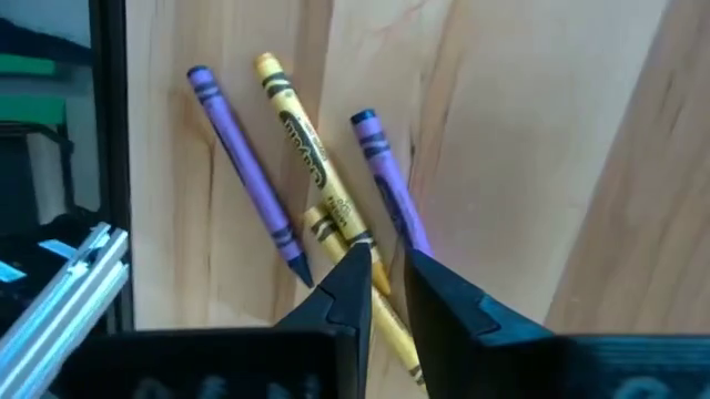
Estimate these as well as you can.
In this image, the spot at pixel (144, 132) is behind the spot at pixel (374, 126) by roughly five centimetres.
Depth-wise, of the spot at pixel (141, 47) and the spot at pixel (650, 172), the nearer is the spot at pixel (650, 172).
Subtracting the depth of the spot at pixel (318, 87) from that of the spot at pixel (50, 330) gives four centimetres.
